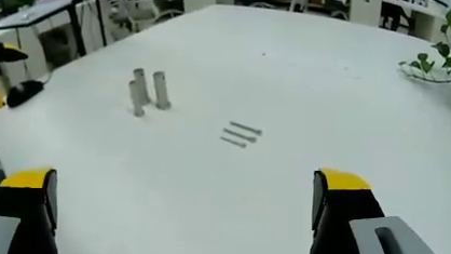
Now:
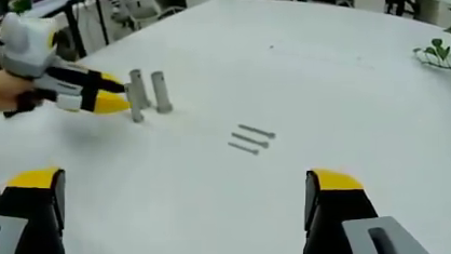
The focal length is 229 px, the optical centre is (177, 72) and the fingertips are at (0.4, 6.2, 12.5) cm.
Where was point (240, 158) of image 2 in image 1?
[229, 152]
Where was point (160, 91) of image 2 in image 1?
[160, 89]
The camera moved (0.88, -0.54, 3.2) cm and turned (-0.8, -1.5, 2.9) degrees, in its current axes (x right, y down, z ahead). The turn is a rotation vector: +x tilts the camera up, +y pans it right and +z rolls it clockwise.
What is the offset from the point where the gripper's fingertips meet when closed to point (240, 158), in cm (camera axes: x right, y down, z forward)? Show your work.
Same point in image 1: (229, 152)
Lens distortion: too large to triangulate
Depth by eye: about 25.2 cm
Right of the camera: about 7.4 cm
Down from the camera: about 10.3 cm
Offset = (right, down, depth) - fingertips = (7.4, 10.3, 25.2) - (0.4, 6.2, 12.5) = (7.0, 4.1, 12.7) cm
Would the fingertips close on that exact spot? no
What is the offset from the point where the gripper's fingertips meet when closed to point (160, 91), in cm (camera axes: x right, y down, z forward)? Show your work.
Same point in image 1: (160, 89)
Lens distortion: small
Corrected for the turn = (160, 89) rotated by (0.8, 1.5, -2.9) degrees = (167, 86)
Shift in x = 167 - 160 = 7 px, too small to triangulate
Depth by eye: about 34.5 cm
Right of the camera = (x - centre x) * depth / focal length = (160 - 177) * 34.5 / 229 = -2.6 cm
Down from the camera = (y - centre y) * depth / focal length = (91 - 72) * 34.5 / 229 = 2.9 cm
Offset = (right, down, depth) - fingertips = (-2.6, 2.9, 34.5) - (0.4, 6.2, 12.5) = (-3.0, -3.3, 22.0) cm
Would the fingertips close on that exact spot? no
